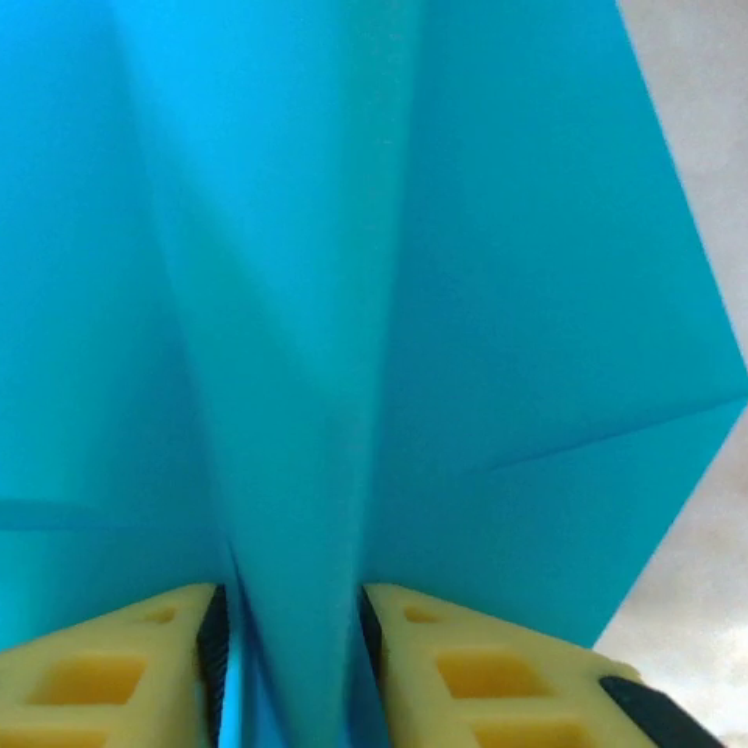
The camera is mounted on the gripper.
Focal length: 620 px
Is 2 cm more than the distance from the fingertips to the paper plane at (289, 312)? Answer: no
